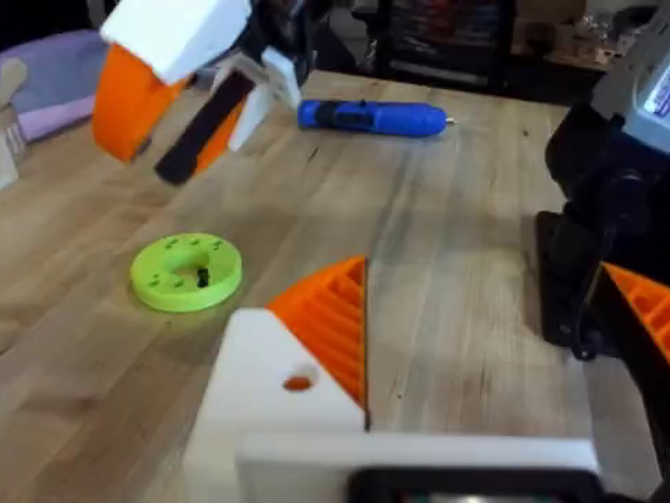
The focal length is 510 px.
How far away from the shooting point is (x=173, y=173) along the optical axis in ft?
1.129

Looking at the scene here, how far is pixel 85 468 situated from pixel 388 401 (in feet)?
0.621

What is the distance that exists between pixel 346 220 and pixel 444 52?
141.5 cm

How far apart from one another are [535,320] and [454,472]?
1.221ft

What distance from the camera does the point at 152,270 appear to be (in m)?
0.425

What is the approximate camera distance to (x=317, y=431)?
0.096 metres

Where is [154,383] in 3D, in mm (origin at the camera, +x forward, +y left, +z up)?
(355, 124, -91)

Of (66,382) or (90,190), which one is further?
(90,190)

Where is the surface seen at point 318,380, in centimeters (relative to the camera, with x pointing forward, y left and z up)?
(10.9, 0.3, -2.8)

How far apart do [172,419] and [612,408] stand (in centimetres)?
30.0

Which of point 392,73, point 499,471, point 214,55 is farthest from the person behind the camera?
point 392,73

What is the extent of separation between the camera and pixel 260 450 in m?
0.088

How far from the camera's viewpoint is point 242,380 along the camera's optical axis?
4.33 inches

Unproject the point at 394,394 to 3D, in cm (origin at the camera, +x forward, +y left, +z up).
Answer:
(35.4, -4.2, -10.0)

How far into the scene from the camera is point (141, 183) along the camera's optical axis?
57.7 centimetres

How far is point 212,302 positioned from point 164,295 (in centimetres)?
3.7

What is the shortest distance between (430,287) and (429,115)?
33.1cm

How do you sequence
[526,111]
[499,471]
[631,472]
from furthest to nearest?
1. [526,111]
2. [631,472]
3. [499,471]

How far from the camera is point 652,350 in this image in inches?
5.01

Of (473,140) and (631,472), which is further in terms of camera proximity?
(473,140)

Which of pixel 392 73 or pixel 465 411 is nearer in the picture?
pixel 465 411

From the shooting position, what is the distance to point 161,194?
0.559m

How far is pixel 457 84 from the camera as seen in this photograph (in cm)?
176.6
